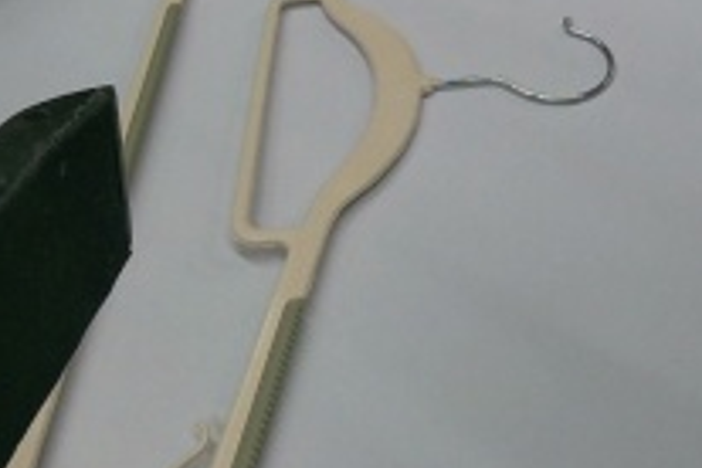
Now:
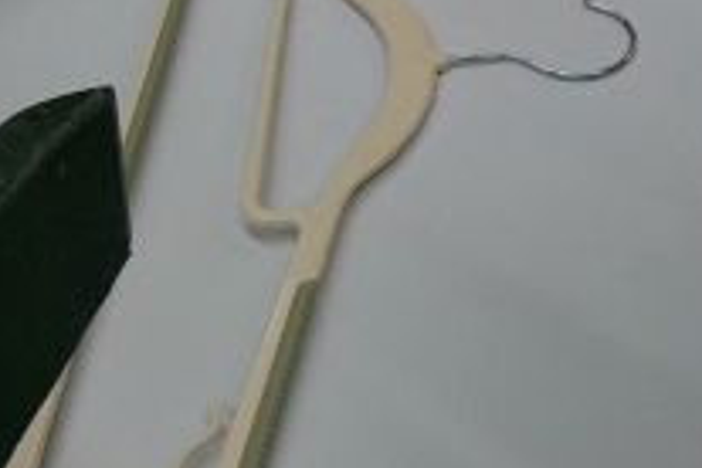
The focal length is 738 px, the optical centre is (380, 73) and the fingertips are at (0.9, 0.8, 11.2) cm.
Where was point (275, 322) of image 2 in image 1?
[263, 339]
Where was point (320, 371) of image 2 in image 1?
[307, 386]
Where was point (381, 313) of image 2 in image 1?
[367, 330]
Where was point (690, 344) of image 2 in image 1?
[677, 352]
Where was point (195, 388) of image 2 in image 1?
[185, 403]
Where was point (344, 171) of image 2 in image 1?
[331, 191]
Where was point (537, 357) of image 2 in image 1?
[522, 369]
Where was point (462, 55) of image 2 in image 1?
[447, 79]
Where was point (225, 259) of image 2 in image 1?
[215, 278]
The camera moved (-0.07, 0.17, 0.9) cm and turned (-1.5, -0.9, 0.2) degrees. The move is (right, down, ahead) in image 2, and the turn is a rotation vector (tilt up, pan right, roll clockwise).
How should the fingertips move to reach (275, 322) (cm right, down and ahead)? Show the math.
Match in image 1: (263, 339)
Lens distortion: small
With the camera's turn undone = (263, 339) rotated by (1.5, 0.9, -0.2) degrees = (277, 317)
Shift in y = 317 - 322 = -5 px, too small to triangulate
Estimated depth ≈ 21.9 cm
Right of the camera = (x - centre x) × depth / focal length = (275 - 380) × 21.9 / 738 = -3.1 cm
Down from the camera = (y - centre y) × depth / focal length = (322 - 73) × 21.9 / 738 = 7.4 cm
From the fingertips = (right, down, depth) - fingertips = (-3.1, 7.4, 21.9) - (0.9, 0.8, 11.2) = (-4.0, 6.6, 10.7) cm
Between the fingers? no
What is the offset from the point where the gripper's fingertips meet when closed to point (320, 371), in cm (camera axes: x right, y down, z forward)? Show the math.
Match in image 1: (307, 386)
Lens distortion: small
With the camera's turn undone = (307, 386) rotated by (1.5, 0.9, -0.2) degrees = (320, 363)
Shift in y = 363 - 371 = -8 px, too small to triangulate
Estimated depth ≈ 21.1 cm
Right of the camera = (x - centre x) × depth / focal length = (320 - 380) × 21.1 / 738 = -1.7 cm
Down from the camera = (y - centre y) × depth / focal length = (371 - 73) × 21.1 / 738 = 8.5 cm
From the fingertips = (right, down, depth) - fingertips = (-1.7, 8.5, 21.1) - (0.9, 0.8, 11.2) = (-2.6, 7.7, 9.9) cm
Between the fingers? no
